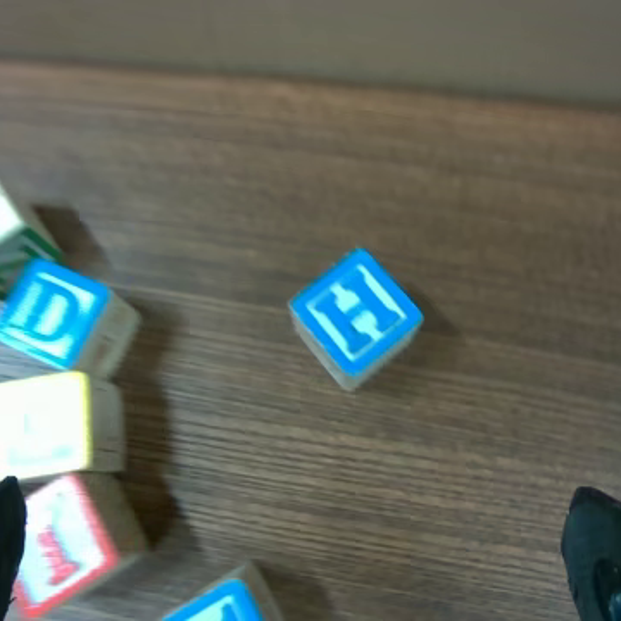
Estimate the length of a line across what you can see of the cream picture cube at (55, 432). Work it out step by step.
True size: about 2.9 cm
Edges: (51, 374), (58, 472)
Size in the image = sqrt((58 - 51)^2 + (472 - 374)^2) = 98 px
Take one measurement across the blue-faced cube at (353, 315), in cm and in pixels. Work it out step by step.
True size: about 3.3 cm
Edges: (322, 277), (389, 360)
Size in the image = sqrt((389 - 322)^2 + (360 - 277)^2) = 107 px
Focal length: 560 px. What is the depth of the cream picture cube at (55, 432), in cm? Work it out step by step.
Depth = focal length * true size / size in the image = 560 * 2.9 / 98 = 16.6 cm
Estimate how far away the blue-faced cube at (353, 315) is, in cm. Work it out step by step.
Depth = focal length * true size / size in the image = 560 * 3.3 / 107 = 17.3 cm
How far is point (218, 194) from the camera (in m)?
0.219
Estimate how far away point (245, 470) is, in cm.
18.8
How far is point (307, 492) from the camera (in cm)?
18.5
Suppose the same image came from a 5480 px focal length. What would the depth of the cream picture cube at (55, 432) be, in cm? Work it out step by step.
Depth = focal length * true size / size in the image = 5480 * 2.9 / 98 = 162.2 cm
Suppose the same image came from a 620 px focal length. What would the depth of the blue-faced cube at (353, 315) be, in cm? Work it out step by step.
Depth = focal length * true size / size in the image = 620 * 3.3 / 107 = 19.1 cm
